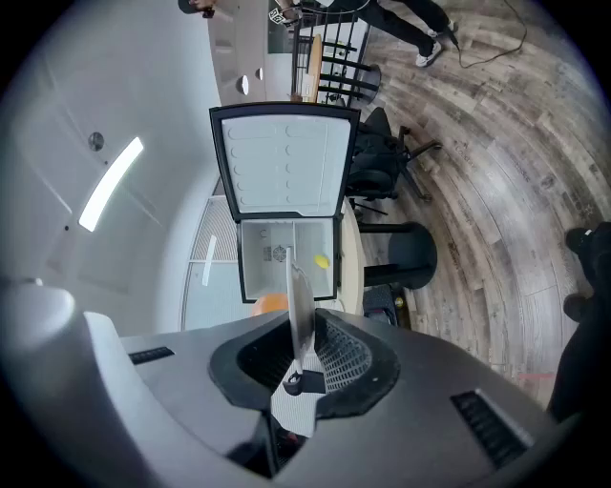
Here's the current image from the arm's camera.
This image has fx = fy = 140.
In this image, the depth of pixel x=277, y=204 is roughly 52.3 cm.
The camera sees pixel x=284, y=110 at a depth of 30.1 cm.
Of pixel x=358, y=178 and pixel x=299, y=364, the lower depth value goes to pixel x=299, y=364.
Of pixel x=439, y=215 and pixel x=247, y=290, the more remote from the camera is pixel x=439, y=215.
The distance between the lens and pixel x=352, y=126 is 32.8 cm.
